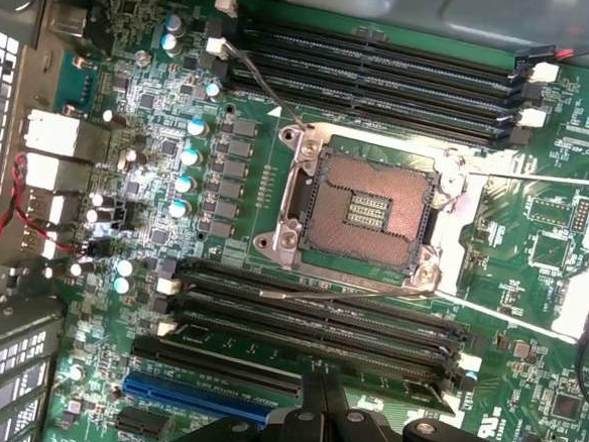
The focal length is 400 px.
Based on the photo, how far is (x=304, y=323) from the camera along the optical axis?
20.4cm

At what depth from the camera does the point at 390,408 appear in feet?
0.668

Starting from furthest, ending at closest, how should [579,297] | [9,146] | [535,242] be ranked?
[535,242]
[9,146]
[579,297]

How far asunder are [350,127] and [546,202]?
104mm

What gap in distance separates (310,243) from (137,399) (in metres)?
0.127

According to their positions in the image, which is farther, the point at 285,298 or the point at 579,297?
the point at 285,298

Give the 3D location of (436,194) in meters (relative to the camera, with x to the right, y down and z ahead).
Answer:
(0.070, -0.013, 0.198)

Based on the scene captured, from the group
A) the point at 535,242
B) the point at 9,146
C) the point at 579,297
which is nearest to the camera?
the point at 579,297

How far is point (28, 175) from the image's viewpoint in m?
0.179

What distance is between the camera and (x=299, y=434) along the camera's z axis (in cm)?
9.3

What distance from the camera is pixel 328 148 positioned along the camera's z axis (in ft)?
0.648

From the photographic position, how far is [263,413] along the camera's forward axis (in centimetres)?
20.0

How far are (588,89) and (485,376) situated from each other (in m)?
0.150

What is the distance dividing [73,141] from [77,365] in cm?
12.1

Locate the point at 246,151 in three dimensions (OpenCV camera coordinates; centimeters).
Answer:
(-2.4, -3.4, 19.7)

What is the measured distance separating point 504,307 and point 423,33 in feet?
0.465

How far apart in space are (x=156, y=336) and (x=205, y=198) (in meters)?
0.078

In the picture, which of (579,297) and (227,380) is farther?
(227,380)

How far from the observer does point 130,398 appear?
21.0 centimetres

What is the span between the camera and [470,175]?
18.8cm

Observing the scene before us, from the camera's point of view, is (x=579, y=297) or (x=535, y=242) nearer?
(x=579, y=297)

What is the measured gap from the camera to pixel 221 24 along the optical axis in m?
0.193

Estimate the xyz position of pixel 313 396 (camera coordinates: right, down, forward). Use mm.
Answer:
(6, 54, 120)
